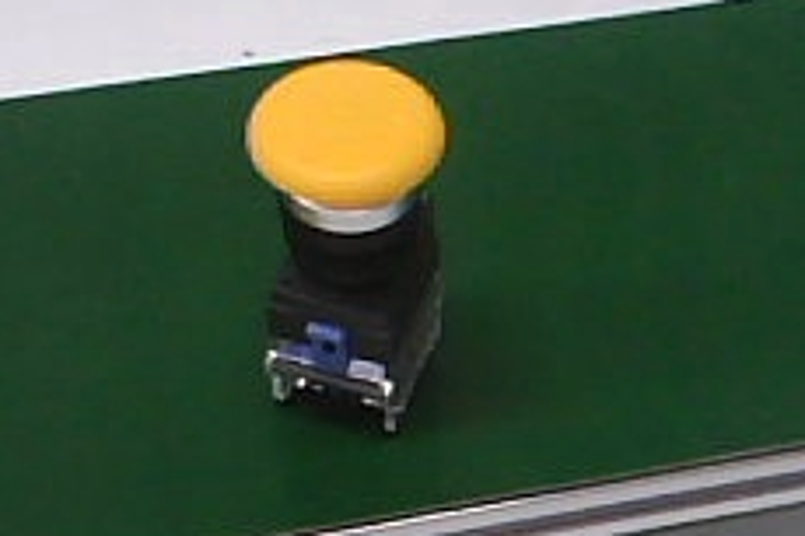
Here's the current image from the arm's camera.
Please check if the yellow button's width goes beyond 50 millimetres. Nope.
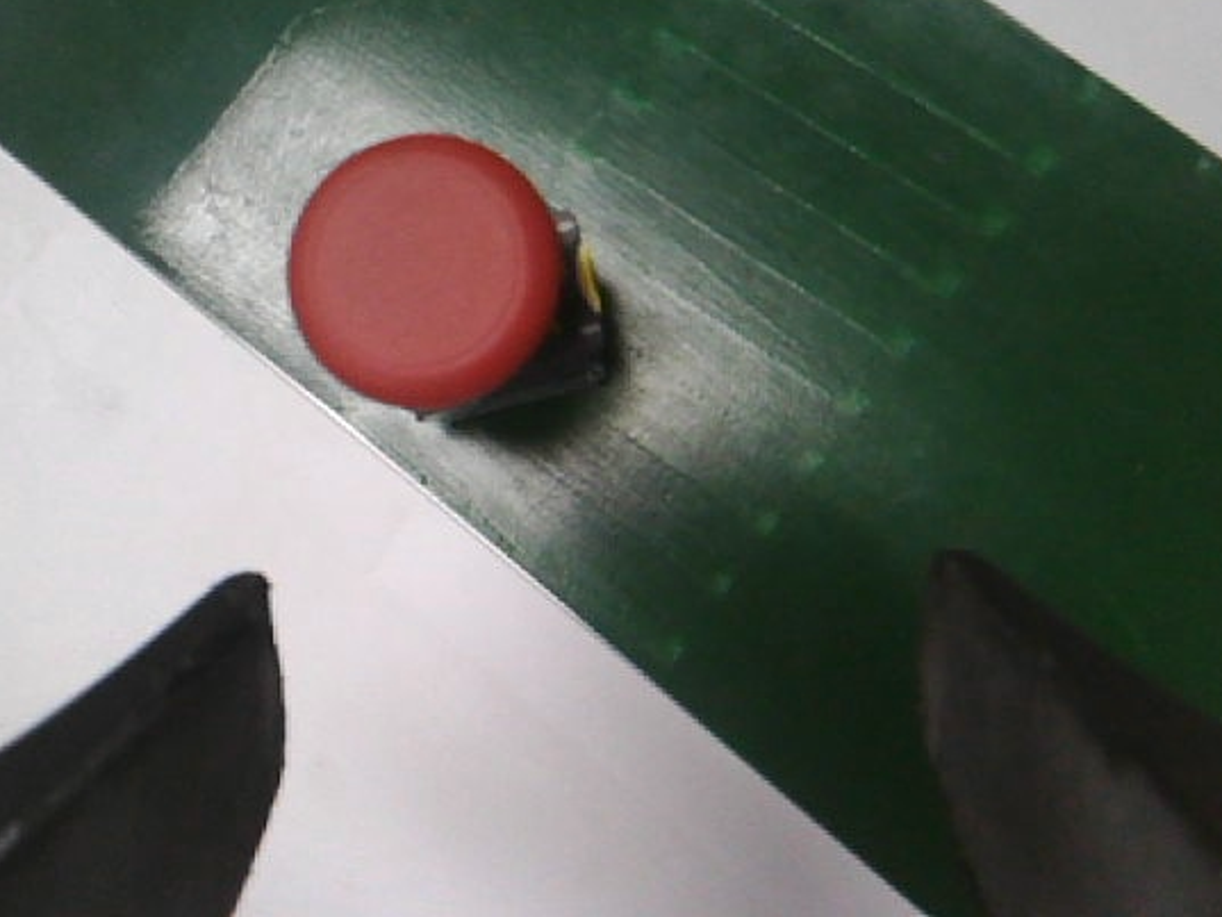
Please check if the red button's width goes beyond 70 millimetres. Nope.
